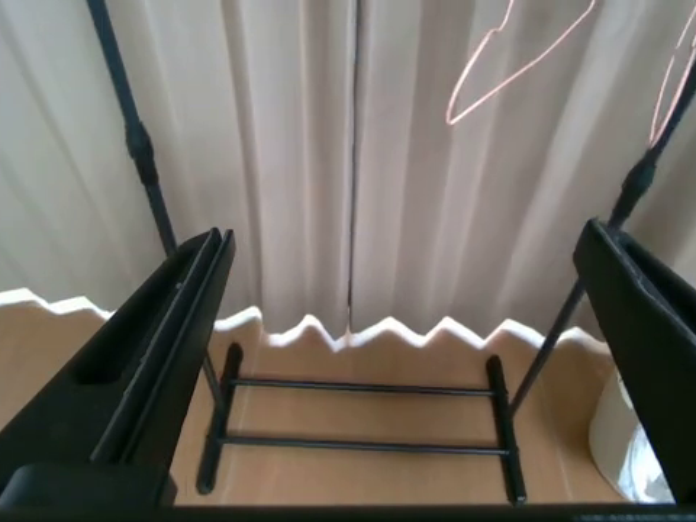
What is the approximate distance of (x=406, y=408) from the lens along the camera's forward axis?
130.0 cm

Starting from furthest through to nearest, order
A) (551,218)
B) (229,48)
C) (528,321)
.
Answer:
(528,321) → (551,218) → (229,48)

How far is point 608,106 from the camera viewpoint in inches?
36.66

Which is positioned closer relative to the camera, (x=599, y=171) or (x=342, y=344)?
(x=599, y=171)

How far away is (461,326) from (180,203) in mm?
878

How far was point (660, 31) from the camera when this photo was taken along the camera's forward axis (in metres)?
0.799

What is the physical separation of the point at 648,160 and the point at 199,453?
115.5 cm

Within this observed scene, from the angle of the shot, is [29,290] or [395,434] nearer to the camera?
[395,434]

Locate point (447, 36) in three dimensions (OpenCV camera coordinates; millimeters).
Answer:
(171, -382, 803)

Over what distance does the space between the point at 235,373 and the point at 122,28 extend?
886mm

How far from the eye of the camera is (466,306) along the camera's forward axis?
1387 millimetres

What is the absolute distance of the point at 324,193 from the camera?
3.494 feet

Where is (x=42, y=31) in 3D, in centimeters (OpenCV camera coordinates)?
(-52.6, -39.8, 84.4)

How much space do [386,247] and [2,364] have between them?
3.732 feet

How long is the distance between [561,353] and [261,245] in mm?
961

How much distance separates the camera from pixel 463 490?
45.16 inches

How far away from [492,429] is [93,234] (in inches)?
44.93

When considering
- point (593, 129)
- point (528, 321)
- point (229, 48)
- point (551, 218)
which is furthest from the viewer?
point (528, 321)

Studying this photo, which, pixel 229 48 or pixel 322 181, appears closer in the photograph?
pixel 229 48

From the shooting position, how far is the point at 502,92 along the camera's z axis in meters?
0.910

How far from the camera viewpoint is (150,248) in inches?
49.30

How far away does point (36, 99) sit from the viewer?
3.086 ft

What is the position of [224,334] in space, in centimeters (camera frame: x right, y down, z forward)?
(-37.0, 22.1, 145.6)
